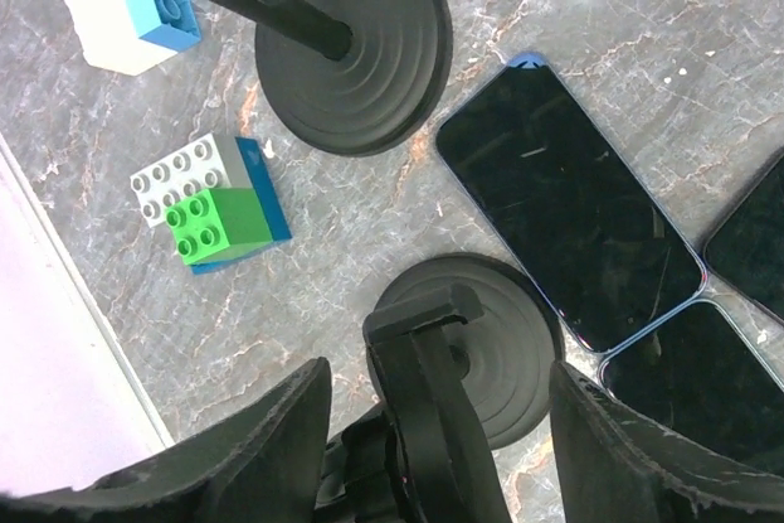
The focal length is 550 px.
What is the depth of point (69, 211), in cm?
38.0
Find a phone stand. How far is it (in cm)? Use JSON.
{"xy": [354, 56], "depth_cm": 28.1}
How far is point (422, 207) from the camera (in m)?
0.303
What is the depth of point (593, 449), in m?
0.100
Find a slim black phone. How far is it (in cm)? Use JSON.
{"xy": [687, 377], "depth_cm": 26.9}
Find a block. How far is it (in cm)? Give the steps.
Position in the image: (217, 223)
Edges: (175, 241), (261, 208)
Size in the image = sqrt((261 - 175)^2 + (241 - 208)^2) = 92 px
Physical size: about 4.8 cm
Distance = focal length * physical size / size in the image = 550 * 4.8 / 92 = 28.7 cm
